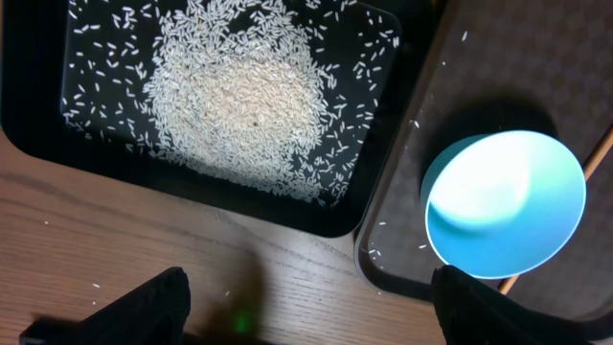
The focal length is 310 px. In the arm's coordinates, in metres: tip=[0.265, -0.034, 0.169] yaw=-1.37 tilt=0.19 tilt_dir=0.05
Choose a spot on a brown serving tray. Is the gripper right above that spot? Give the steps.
Brown serving tray: at (522, 77)
Going straight down, the gripper lands at: (301, 156)
Gap right in the picture ≈ 0.178 m
Gap up in the picture ≈ 0.069 m
Picture right, in the arm's axes = (cos(yaw), sin(yaw)) = (cos(-1.37), sin(-1.37)) = (0.199, -0.980)
Picture up, in the arm's axes = (-sin(yaw), cos(yaw)) = (0.980, 0.199)
Move = gap right * picture right + gap up * picture up = 0.178 * (0.199, -0.980) + 0.069 * (0.980, 0.199) = (0.103, -0.161) m
Goal = tip + move = (0.265, -0.034) + (0.103, -0.161) = (0.368, -0.195) m
Distance to move = sqrt(0.103^2 + (-0.161)^2) = 0.191 m
Lined up (within 0.02 m)? 0.191 >= 0.02, so no
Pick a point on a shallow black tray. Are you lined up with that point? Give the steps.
Shallow black tray: at (36, 132)
Going straight down, the gripper lands at: (301, 156)
Gap right in the picture ≈ -0.207 m
Gap up in the picture ≈ 0.021 m
Picture right, in the arm's axes = (cos(yaw), sin(yaw)) = (cos(-1.37), sin(-1.37)) = (0.199, -0.980)
Picture up, in the arm's axes = (-sin(yaw), cos(yaw)) = (0.980, 0.199)
Move = gap right * picture right + gap up * picture up = -0.207 * (0.199, -0.980) + 0.021 * (0.980, 0.199) = (-0.021, 0.207) m
Goal = tip + move = (0.265, -0.034) + (-0.021, 0.207) = (0.244, 0.173) m
Distance to move = sqrt((-0.021)^2 + 0.207^2) = 0.208 m
Lined up (within 0.02 m)? 0.208 >= 0.02, so no
